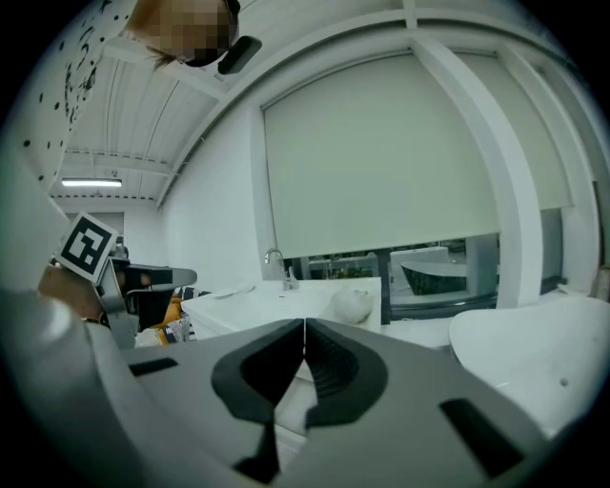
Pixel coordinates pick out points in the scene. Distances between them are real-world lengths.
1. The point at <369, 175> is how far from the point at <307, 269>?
Around 109.7 cm
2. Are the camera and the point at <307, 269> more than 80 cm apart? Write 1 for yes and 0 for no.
1
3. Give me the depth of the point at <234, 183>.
Around 111.3 cm
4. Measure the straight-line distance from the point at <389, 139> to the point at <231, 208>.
Around 129.9 cm
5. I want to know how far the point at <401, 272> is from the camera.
Around 141.0 cm
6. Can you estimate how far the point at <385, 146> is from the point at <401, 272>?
Around 127.6 cm
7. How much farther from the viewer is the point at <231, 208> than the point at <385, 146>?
Around 41.5 cm
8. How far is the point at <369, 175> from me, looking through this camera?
Around 80.1 cm
